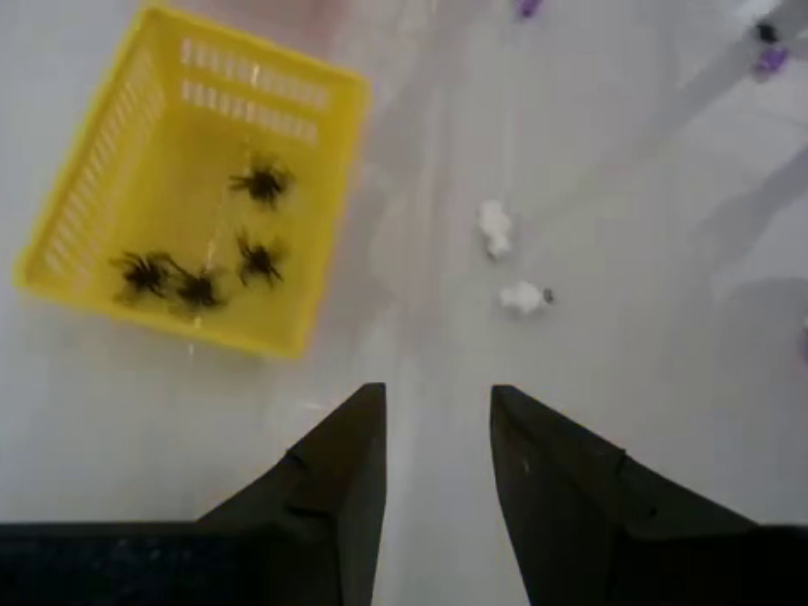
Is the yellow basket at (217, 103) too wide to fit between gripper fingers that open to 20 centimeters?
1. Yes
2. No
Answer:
2
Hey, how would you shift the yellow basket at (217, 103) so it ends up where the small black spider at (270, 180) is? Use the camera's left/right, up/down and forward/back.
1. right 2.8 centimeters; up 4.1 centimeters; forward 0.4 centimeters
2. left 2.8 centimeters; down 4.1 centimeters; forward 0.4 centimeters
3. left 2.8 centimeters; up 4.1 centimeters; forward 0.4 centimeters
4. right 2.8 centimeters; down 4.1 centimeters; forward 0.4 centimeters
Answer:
4
